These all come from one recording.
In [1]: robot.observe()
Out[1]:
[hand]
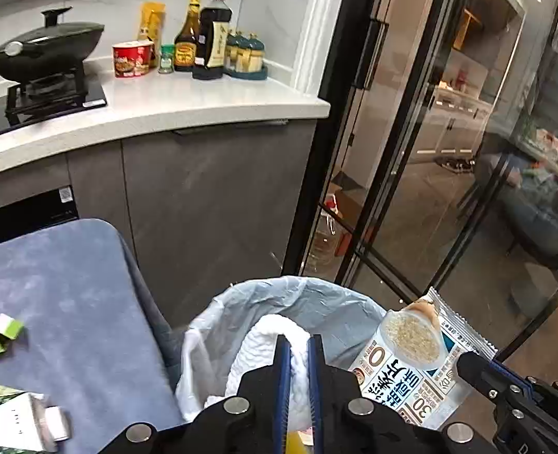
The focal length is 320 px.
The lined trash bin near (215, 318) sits 12 inches from the camera.
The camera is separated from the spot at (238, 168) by 31 inches.
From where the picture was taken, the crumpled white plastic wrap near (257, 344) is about 5 inches away.
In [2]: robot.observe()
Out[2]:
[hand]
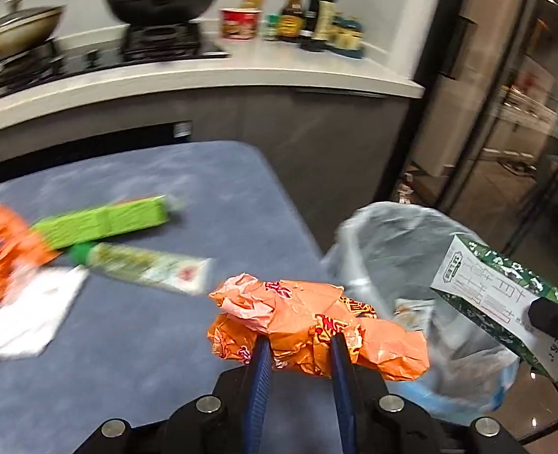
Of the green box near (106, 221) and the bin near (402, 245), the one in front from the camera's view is the green box.
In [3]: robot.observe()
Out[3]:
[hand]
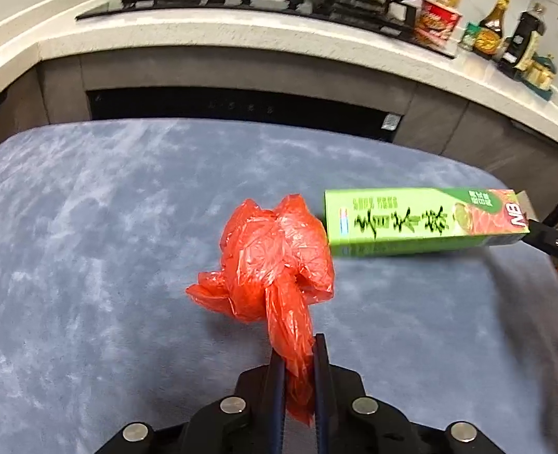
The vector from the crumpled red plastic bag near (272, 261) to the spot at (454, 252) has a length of 8 inches.
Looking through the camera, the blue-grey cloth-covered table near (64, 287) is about 7 inches away.
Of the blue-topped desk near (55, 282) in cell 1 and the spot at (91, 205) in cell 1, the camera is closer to the blue-topped desk near (55, 282) in cell 1.
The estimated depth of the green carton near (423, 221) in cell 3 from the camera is 8 inches.
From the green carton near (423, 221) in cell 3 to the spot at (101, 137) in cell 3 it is 12 inches.
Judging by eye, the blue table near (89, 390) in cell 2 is 7 inches from the camera.
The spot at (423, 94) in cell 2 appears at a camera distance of 34 inches.
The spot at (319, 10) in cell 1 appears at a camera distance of 28 inches.
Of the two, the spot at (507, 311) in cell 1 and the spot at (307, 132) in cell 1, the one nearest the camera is the spot at (507, 311) in cell 1.
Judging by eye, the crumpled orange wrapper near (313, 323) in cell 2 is 5 inches from the camera.
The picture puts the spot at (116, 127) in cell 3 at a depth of 12 inches.
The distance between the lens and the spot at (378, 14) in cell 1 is 27 inches.
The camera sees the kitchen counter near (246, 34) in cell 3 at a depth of 17 inches.
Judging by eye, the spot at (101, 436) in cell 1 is 7 inches from the camera.
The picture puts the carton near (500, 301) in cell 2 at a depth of 6 inches.
